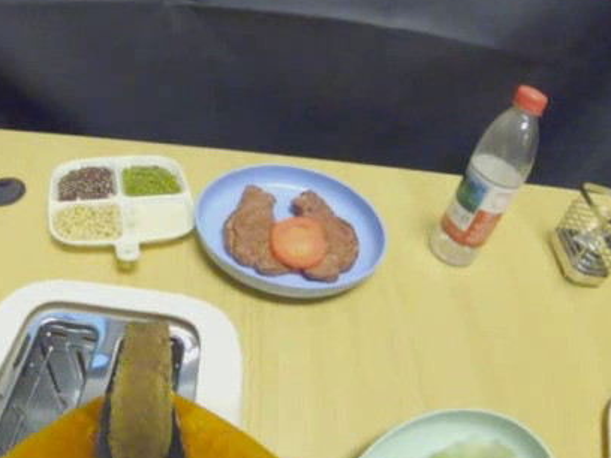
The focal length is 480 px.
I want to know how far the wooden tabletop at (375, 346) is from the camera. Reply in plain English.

It's roughly 430 millimeters from the lens.

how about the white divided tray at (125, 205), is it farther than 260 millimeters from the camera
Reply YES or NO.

YES

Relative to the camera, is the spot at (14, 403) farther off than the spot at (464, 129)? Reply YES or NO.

NO

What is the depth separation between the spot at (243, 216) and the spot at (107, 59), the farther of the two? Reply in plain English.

Estimated 114 millimeters.

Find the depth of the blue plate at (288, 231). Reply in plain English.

About 494 millimeters.

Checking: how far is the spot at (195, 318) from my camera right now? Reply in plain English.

Close to 209 millimeters.

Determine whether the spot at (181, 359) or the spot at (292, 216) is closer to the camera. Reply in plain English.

The spot at (181, 359), by the look of it.

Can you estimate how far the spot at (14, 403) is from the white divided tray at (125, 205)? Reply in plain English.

It's about 343 millimeters.

